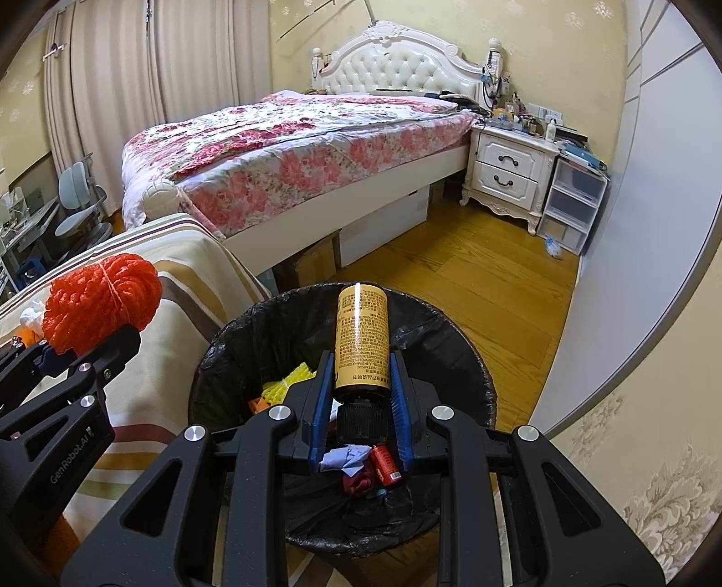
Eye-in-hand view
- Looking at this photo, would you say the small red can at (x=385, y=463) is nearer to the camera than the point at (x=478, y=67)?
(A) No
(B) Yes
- (B) Yes
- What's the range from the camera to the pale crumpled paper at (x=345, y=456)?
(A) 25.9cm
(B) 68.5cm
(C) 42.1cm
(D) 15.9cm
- (A) 25.9cm
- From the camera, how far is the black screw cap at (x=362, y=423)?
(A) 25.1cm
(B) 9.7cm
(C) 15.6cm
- (B) 9.7cm
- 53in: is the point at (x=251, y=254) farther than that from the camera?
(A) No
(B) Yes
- (A) No
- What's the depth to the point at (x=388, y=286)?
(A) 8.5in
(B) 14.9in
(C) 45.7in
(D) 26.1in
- (C) 45.7in
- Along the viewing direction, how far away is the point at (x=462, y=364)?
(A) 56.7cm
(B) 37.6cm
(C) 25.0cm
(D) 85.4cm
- (C) 25.0cm
